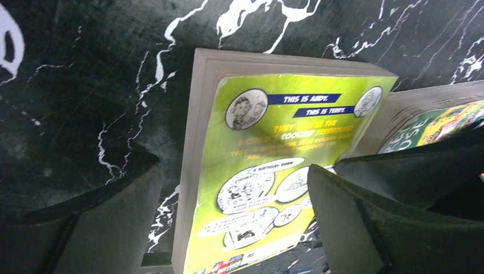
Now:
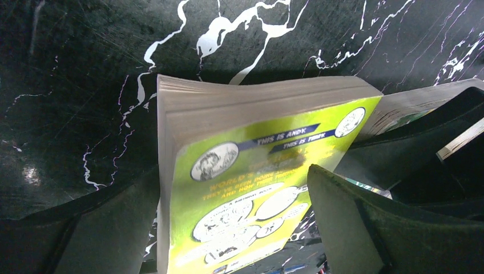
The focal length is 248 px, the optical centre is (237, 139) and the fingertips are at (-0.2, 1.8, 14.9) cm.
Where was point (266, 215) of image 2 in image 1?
[285, 197]
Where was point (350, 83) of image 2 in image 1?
[368, 66]
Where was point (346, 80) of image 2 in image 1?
[364, 64]
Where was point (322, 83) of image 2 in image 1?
[341, 63]
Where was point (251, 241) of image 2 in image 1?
[268, 228]
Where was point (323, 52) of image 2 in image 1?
[341, 41]
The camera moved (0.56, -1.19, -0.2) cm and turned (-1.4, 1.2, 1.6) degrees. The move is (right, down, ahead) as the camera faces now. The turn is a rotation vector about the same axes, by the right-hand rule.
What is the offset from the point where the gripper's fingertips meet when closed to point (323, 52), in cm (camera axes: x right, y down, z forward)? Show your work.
In image 1: (341, 41)
Lens distortion: small
Without the rotation = (341, 41) rotated by (1.4, -1.2, -1.6) degrees = (333, 32)
Shift in y = 32 - 52 = -20 px
Pixels from centre = 32 - 139 = -107 px
Depth = (focal length · move down - pixels from centre · move ahead) / shift = (248 · (-1.19) - (-107) · (-0.2)) / (-20) = (-295.12 - 21.4) / (-20) = -316.52 / (-20) = 15.8 cm
Right of the camera = (x - centre x) · depth / focal length = (323 - 237) · 15.8 / 248 = 5.5 cm
Down from the camera = (y - centre y) · depth / focal length = (52 - 139) · 15.8 / 248 = -5.5 cm
Offset = (right, down, depth) - fingertips = (5.5, -5.5, 15.8) - (-0.2, 1.8, 14.9) = (5.7, -7.3, 0.9) cm
Between the fingers? no
